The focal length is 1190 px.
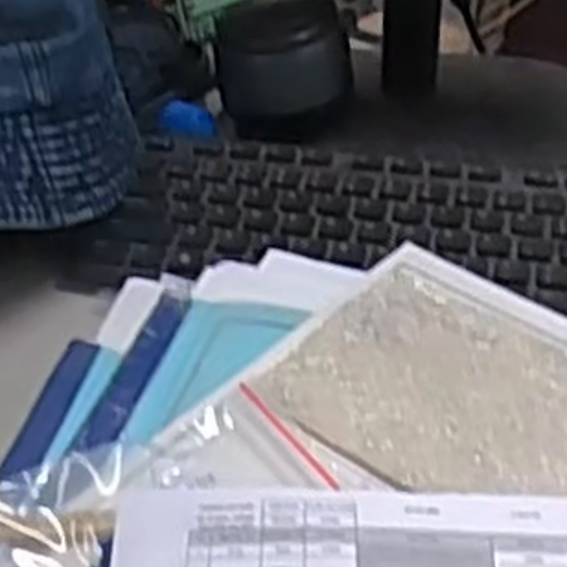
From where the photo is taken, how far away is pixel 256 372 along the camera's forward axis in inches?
18.03

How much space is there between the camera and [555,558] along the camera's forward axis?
36.7 cm

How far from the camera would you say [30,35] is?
559 millimetres

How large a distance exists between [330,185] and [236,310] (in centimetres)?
13.6

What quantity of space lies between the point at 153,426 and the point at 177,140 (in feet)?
0.81

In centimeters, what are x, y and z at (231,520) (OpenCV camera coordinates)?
(-1.7, 7.4, 37.8)

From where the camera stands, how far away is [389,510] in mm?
378

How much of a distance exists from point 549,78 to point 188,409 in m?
0.36

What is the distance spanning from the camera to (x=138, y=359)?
48.5cm

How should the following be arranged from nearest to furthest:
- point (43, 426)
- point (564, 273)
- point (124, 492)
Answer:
1. point (124, 492)
2. point (43, 426)
3. point (564, 273)

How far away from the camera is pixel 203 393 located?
46.0 centimetres

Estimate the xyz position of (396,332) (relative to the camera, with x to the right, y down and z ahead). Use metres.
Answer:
(0.045, 0.019, 0.487)

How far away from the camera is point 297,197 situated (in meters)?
0.61

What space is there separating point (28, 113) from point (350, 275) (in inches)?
6.59

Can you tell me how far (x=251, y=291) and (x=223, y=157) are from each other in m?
0.14

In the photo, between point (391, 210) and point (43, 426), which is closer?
point (43, 426)

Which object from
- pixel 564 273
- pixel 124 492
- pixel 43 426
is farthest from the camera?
pixel 564 273

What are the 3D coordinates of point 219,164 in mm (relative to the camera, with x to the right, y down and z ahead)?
(-34, -64, 634)

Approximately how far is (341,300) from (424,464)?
9.6 cm

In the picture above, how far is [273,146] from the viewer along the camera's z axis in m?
0.65

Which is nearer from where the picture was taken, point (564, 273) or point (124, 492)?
point (124, 492)

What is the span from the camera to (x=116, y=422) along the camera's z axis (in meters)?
0.45
